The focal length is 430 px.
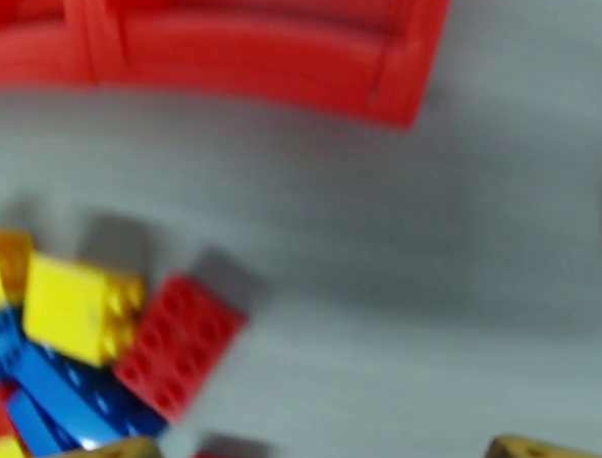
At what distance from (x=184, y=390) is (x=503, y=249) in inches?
5.26

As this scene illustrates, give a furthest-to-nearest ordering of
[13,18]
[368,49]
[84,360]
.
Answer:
[13,18] > [84,360] > [368,49]

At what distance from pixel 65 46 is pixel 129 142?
5.4 centimetres

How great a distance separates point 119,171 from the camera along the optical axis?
17.1cm

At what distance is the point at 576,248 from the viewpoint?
15.3 centimetres

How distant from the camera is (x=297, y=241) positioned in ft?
0.533

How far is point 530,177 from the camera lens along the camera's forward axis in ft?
0.514

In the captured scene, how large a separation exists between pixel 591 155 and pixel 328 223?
12.3 centimetres

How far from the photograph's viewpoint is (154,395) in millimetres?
141

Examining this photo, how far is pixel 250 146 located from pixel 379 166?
0.051 m

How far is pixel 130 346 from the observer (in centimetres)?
14.6

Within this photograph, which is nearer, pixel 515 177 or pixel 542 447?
pixel 542 447

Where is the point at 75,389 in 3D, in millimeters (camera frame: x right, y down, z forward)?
(-87, 59, 136)

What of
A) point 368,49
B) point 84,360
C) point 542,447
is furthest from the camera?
point 84,360

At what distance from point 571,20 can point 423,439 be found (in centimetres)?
21.1

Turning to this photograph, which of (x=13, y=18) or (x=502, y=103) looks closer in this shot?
(x=502, y=103)

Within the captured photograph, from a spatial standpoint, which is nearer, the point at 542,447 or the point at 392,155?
the point at 542,447

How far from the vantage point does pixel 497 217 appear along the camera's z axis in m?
0.157

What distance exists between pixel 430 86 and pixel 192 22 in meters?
0.097

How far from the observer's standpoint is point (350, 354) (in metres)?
0.157

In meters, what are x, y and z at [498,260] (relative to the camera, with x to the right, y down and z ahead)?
(0.078, 0.012, 0.155)

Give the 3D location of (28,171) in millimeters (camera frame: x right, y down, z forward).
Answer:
(-136, -30, 176)

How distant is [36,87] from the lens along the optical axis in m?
0.181
